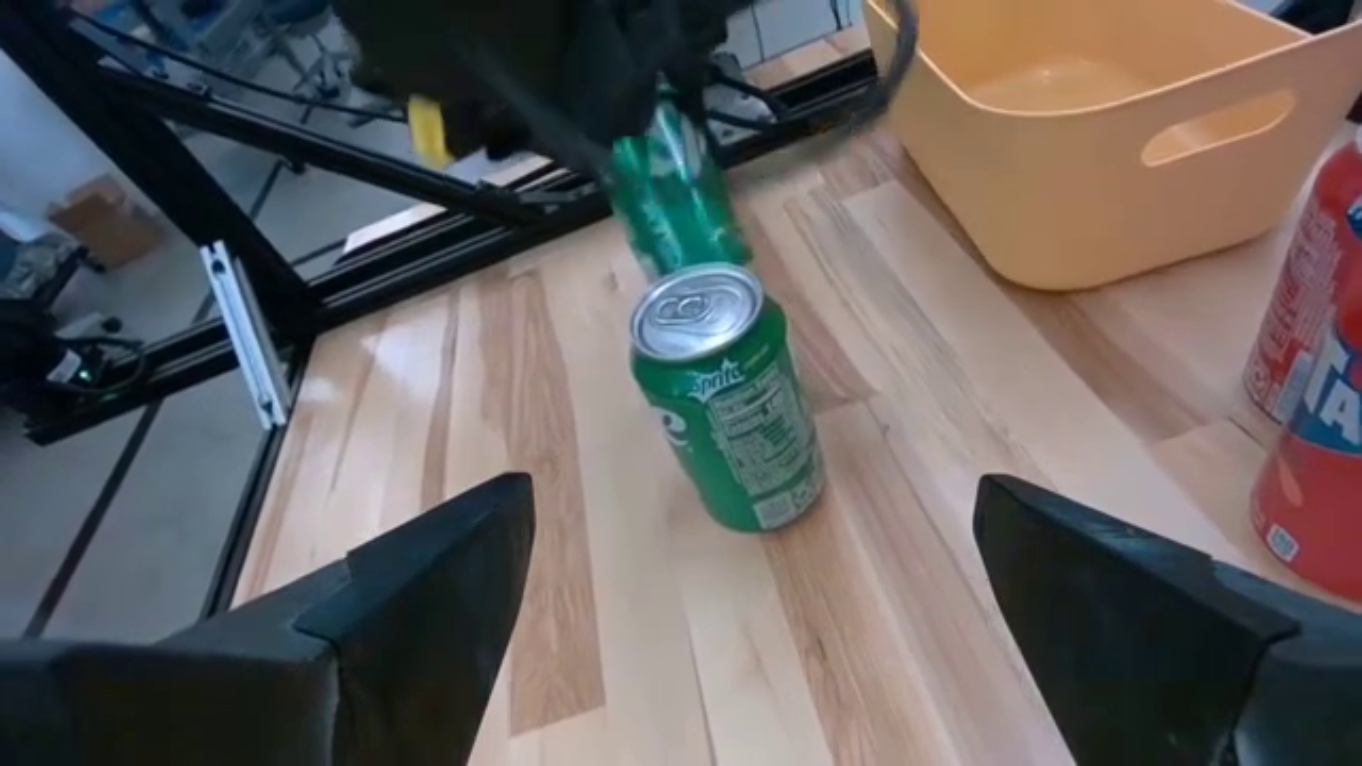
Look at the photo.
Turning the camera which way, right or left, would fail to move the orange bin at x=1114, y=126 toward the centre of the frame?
left
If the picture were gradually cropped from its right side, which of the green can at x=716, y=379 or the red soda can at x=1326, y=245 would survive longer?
the green can
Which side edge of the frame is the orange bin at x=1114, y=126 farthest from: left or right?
left
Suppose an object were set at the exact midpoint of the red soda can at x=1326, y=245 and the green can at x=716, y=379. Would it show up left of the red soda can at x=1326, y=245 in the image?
yes
